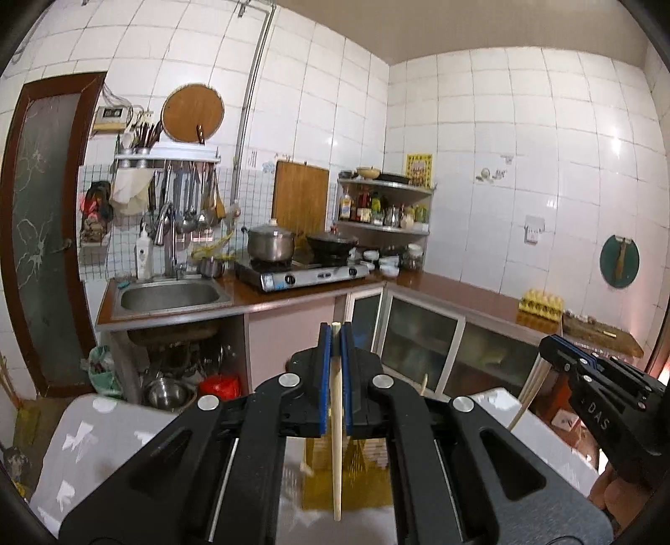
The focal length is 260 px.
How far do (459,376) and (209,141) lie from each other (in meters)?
1.934

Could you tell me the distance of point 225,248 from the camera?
4.649ft

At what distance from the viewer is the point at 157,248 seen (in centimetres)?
114.3

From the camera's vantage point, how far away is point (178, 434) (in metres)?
0.048

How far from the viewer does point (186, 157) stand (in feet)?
3.523

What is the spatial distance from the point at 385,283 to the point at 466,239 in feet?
2.390

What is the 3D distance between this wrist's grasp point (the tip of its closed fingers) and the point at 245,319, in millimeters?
961

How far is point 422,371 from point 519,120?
1.847m

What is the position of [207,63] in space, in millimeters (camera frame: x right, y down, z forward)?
(-739, -1183, 1017)

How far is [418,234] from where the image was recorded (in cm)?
189.2

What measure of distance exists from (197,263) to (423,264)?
1.632 m

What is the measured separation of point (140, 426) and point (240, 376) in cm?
85.0

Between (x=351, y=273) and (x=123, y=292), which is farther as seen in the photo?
(x=351, y=273)

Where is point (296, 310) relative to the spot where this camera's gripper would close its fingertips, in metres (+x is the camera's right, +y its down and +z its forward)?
(-0.183, 0.173, 1.095)

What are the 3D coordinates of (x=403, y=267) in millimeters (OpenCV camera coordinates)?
(531, 4, 1978)

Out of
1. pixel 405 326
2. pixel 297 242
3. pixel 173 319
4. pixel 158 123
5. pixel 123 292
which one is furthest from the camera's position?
pixel 297 242

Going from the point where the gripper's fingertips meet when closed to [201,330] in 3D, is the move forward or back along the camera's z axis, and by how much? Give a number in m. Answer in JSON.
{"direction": "forward", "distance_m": 0.812}

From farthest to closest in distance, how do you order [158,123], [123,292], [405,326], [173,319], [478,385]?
1. [405,326]
2. [478,385]
3. [158,123]
4. [123,292]
5. [173,319]

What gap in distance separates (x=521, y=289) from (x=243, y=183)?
6.293ft

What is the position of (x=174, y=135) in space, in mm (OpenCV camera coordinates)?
(-844, -691, 1041)

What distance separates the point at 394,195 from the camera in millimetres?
1984

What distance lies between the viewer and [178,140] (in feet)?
3.490

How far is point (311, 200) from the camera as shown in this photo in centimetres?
174.9

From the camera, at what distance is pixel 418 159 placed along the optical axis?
1.934m

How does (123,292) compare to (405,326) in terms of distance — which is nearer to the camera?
(123,292)

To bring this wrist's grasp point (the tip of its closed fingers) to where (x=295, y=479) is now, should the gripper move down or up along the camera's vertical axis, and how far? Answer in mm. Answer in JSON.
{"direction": "down", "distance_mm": 302}
